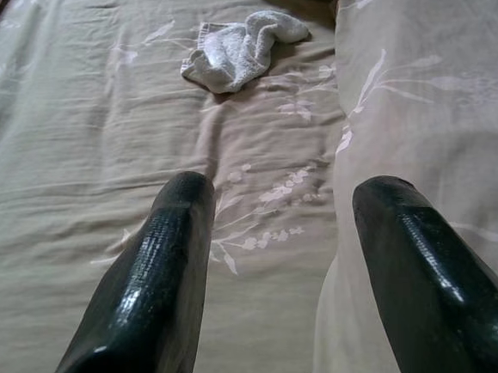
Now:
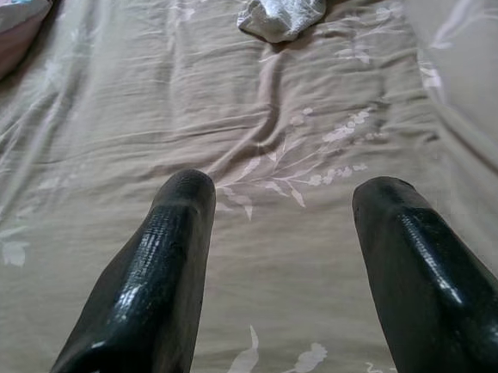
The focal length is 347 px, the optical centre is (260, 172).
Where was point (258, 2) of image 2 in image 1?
[201, 52]
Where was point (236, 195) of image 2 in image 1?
hidden
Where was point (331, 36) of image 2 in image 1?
[274, 90]
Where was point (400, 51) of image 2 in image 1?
[339, 109]
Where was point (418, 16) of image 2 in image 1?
[355, 79]
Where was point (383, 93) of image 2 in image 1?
[322, 151]
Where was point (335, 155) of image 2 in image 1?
[272, 216]
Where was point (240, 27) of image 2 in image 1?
[183, 75]
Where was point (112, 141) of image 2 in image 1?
[29, 191]
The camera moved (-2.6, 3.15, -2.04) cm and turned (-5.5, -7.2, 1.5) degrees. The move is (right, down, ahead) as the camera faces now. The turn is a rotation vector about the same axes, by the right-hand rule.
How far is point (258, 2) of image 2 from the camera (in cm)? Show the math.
In image 1: (201, 52)
Lens distortion: small
With the camera's turn undone = (201, 52) rotated by (5.5, 7.2, -1.5) degrees = (240, 16)
Shift in x = 240 - 258 = -18 px
Pixels from centre = 240 - 260 = -20 px
Depth = (focal length · move right - pixels from centre · move ahead) / shift = (347 · (-2.6) - (-20) · (-2.04)) / (-18) = (-902.2 - 40.8) / (-18) = -943 / (-18) = 52.4 cm
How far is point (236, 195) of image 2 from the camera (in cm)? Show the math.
In image 1: hidden, so can't triangulate
Depth by eye ≈ 40.7 cm
